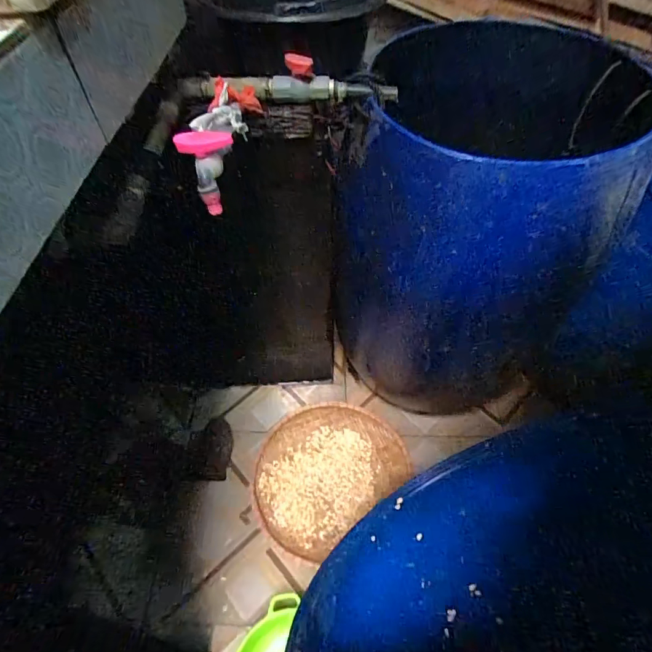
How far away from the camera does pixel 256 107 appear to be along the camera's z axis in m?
0.554

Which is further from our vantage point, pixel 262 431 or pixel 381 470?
pixel 262 431

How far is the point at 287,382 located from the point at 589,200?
2.708ft

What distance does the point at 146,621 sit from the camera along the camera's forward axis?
2.595ft

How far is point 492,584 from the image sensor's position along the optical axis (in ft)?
2.361

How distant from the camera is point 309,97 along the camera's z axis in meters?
0.557

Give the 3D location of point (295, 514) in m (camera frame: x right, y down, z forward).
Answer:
(-0.069, 0.426, 0.926)

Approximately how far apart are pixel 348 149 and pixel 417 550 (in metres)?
0.684

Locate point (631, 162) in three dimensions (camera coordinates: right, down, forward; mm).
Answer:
(364, -196, 489)

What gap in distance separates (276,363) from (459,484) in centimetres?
54.4

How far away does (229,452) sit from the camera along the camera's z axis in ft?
3.392

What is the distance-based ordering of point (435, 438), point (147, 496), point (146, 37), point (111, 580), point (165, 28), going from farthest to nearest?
point (435, 438) → point (147, 496) → point (111, 580) → point (165, 28) → point (146, 37)

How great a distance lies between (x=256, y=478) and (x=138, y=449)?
0.300 metres

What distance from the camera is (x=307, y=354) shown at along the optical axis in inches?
42.37

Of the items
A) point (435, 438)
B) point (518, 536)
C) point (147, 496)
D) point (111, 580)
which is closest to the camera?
point (518, 536)

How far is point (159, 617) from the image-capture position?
2.626ft

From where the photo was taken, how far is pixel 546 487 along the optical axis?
73.2 cm

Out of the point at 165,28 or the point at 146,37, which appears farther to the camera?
the point at 165,28

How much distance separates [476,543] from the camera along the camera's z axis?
0.735 metres

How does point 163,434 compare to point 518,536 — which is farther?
point 163,434

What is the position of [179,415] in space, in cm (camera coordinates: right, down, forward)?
(-38.0, 23.3, 106.4)

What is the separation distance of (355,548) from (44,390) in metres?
0.764

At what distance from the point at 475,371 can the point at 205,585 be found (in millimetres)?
703
